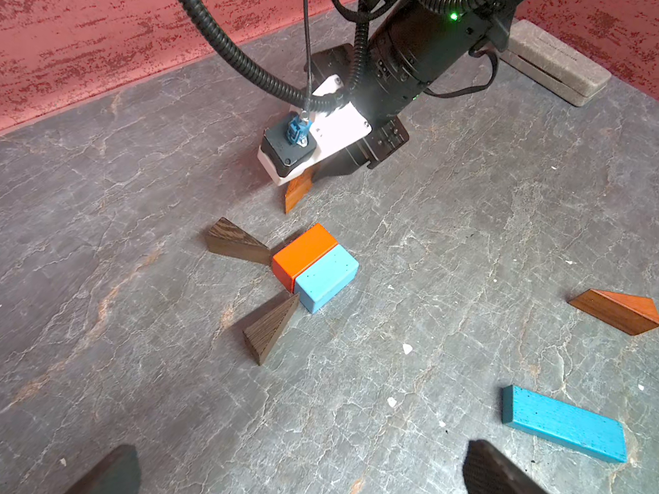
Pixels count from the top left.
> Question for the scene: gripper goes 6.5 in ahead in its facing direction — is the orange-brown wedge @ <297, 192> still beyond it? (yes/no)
Yes
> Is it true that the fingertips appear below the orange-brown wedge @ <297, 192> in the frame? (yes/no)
Yes
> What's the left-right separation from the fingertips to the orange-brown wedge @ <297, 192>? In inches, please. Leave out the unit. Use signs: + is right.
-0.2
